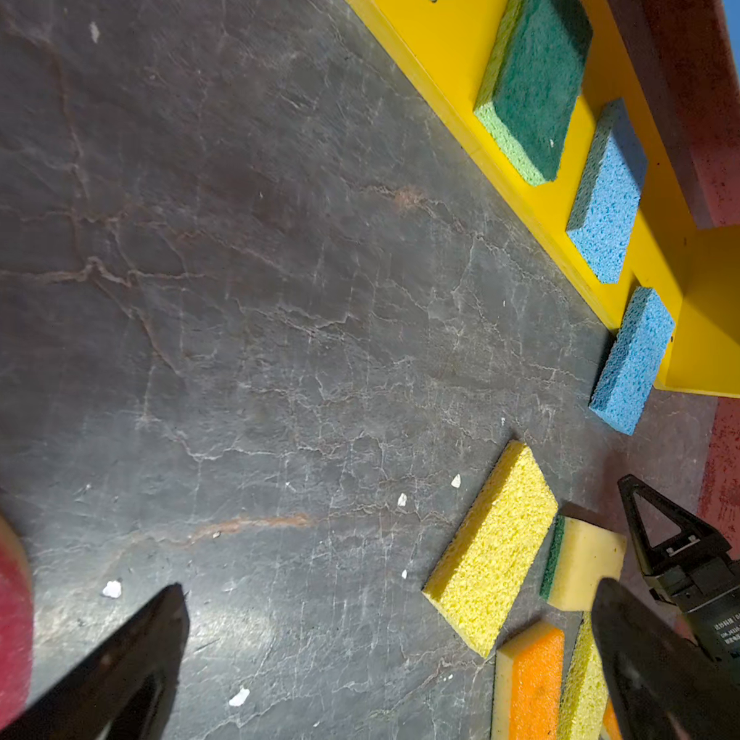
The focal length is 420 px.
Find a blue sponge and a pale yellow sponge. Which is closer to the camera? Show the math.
Blue sponge: at (647, 327), depth: about 40.4 cm
Pale yellow sponge: at (478, 574), depth: about 27.5 cm
Depths: 27.5 < 40.4
Closer: pale yellow sponge
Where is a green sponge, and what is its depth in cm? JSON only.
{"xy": [528, 94], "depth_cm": 24.6}
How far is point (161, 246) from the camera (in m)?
0.16
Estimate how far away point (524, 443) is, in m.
0.33
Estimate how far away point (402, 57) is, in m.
0.22
